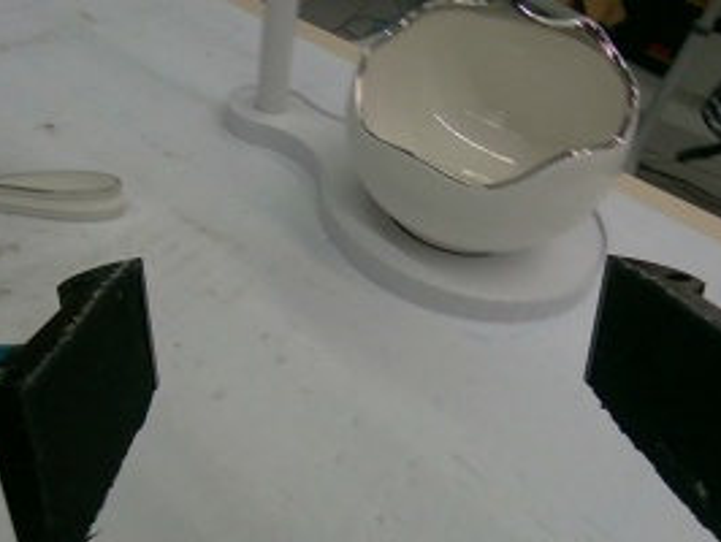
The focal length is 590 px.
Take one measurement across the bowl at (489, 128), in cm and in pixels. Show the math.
True size ≈ 12.5 cm
Edge pixels: (348, 127), (638, 127)
Apparent size = 638 − 348 = 290 px
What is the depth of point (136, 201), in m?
0.317
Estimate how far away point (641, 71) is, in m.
2.438
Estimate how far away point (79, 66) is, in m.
0.412
